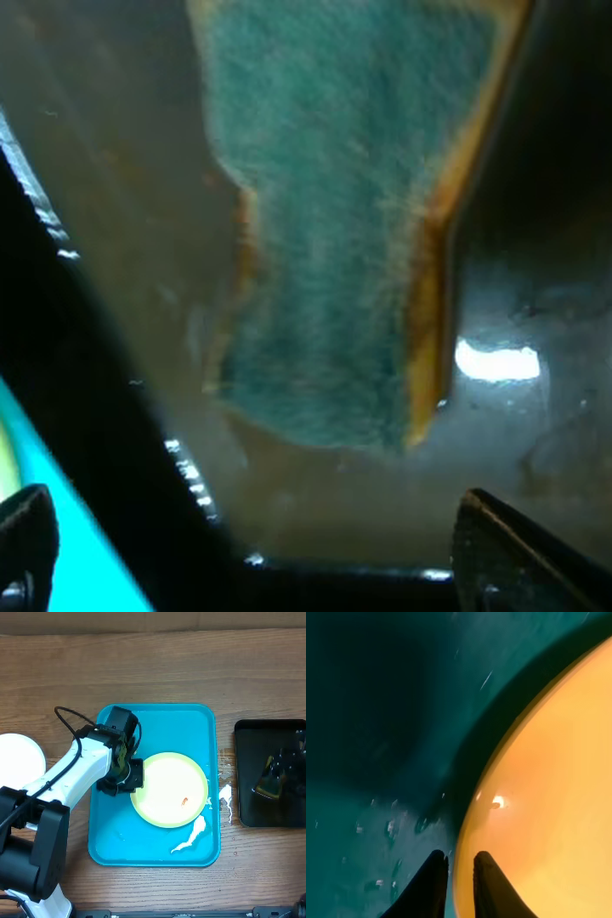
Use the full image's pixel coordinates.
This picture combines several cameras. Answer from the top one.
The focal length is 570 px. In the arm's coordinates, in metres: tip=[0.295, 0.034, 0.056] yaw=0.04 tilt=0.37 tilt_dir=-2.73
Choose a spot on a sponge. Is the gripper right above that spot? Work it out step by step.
Sponge: pixel (336, 227)
Going straight down, the gripper lands at: (303, 400)
Error right in the picture ≈ 0.004 m
Error up in the picture ≈ 0.040 m
Picture right, in the arm's axes = (cos(yaw), sin(yaw)) = (cos(0.04), sin(0.04)) = (0.999, 0.040)
Picture up, in the arm's axes = (-sin(yaw), cos(yaw)) = (-0.040, 0.999)
Move = error right × picture right + error up × picture up = 0.004 × (0.999, 0.040) + 0.040 × (-0.040, 0.999) = (0.002, 0.040) m
Target = tip + move = (0.295, 0.034) + (0.002, 0.040) = (0.297, 0.074) m
Distance to move = √(0.002² + 0.040²) = 0.040 m
Lined up (within 0.02 m)? 0.040 ≥ 0.02, so no
